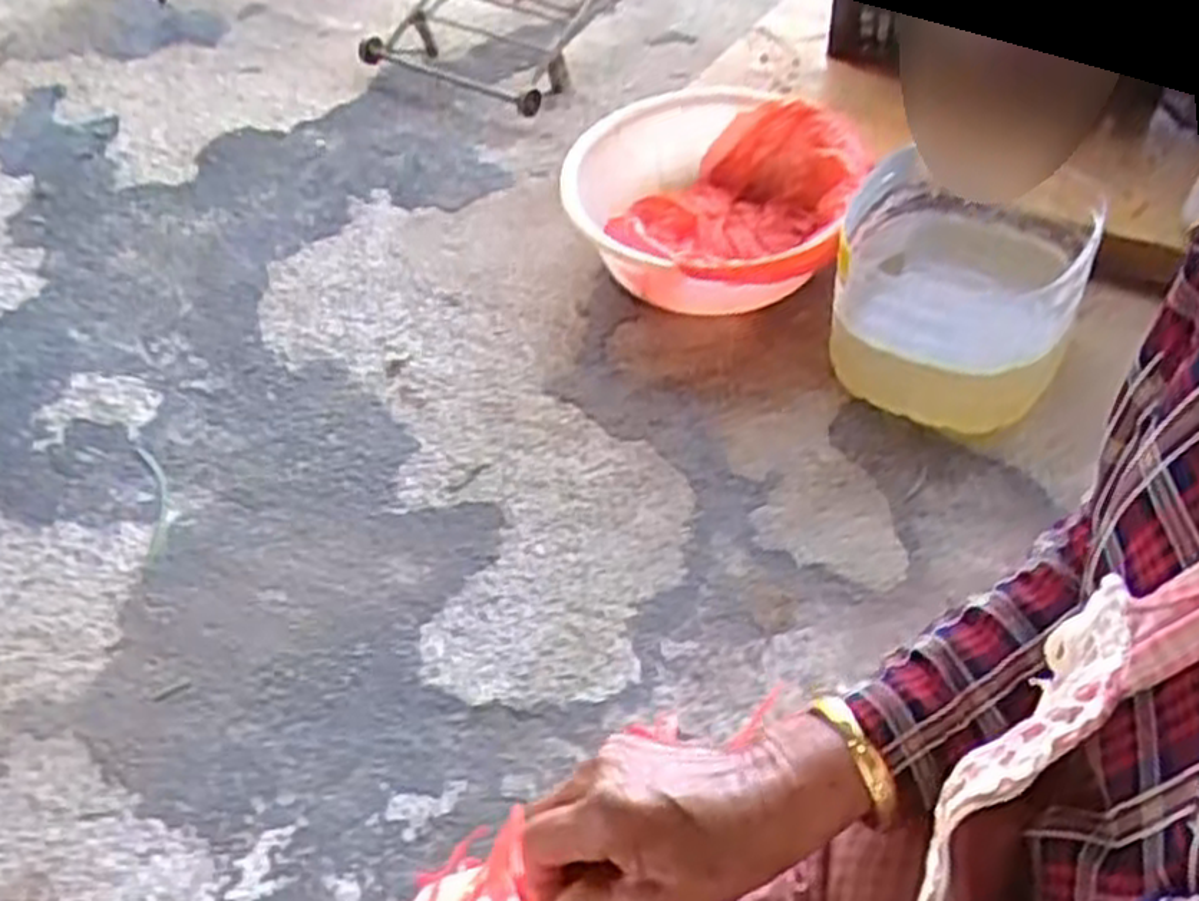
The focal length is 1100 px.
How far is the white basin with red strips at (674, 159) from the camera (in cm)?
138.5
